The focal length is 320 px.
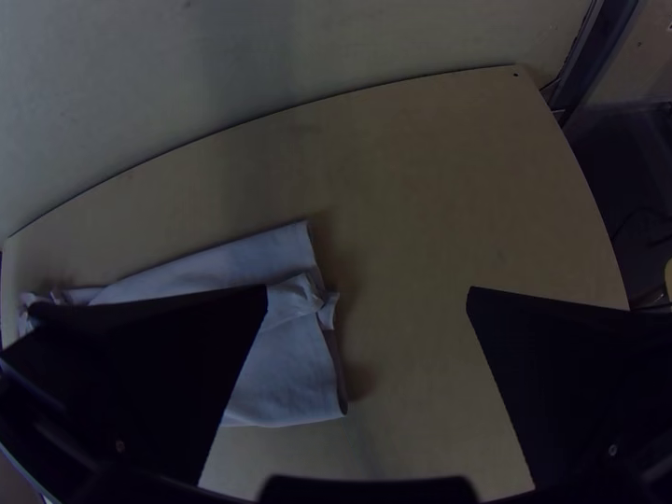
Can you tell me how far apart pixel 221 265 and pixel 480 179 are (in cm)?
29.3

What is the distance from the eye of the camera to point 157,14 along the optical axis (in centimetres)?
21.7

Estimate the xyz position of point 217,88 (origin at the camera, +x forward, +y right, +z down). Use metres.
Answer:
(0.337, -0.150, -0.194)

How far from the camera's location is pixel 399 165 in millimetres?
332

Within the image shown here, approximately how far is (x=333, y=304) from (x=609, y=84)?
611 mm

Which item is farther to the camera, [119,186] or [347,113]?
[119,186]

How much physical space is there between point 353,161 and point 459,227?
13.6 centimetres

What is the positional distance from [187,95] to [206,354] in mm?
374

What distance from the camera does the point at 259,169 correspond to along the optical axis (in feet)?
1.195

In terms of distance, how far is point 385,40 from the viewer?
0.306m

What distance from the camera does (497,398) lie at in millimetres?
262

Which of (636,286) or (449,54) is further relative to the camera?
(636,286)

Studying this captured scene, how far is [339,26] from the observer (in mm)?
281

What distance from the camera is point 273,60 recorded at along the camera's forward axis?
31.4cm

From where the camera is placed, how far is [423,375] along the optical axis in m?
0.283

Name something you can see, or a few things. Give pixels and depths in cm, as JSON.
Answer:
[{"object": "t-shirt", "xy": [282, 364], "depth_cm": 30.8}]

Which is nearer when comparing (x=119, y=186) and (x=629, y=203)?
(x=119, y=186)

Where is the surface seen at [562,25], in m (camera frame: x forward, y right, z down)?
(0.268, 0.302, -0.299)
